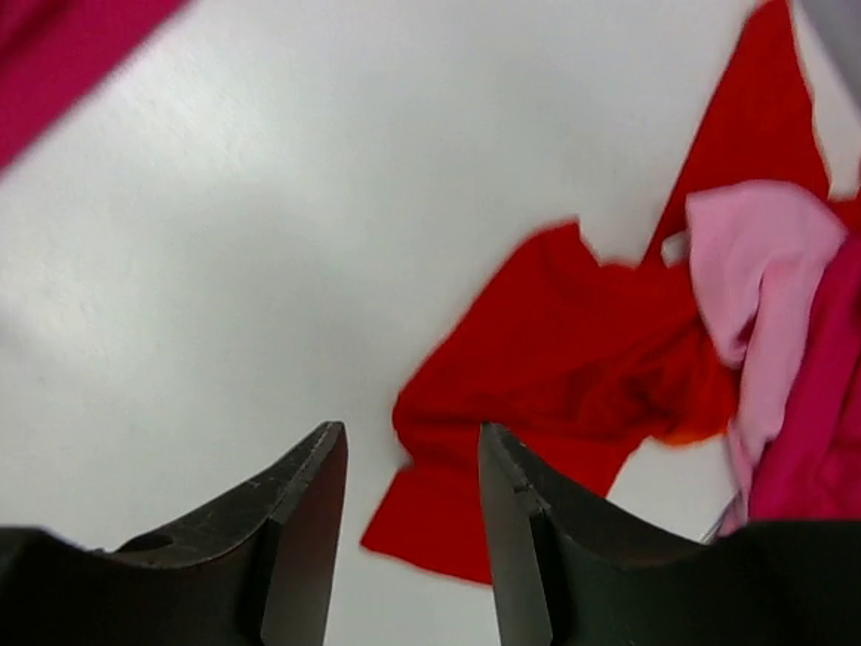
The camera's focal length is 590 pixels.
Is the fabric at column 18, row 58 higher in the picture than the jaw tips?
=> Yes
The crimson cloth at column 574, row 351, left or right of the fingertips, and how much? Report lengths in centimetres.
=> Right 9.9 centimetres
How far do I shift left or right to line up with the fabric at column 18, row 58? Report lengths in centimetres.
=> Left 18.4 centimetres
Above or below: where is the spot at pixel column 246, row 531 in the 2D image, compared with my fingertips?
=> Below
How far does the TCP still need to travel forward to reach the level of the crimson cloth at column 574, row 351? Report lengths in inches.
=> Around 6.1 inches
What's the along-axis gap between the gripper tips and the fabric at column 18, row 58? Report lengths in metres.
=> Around 0.197 metres
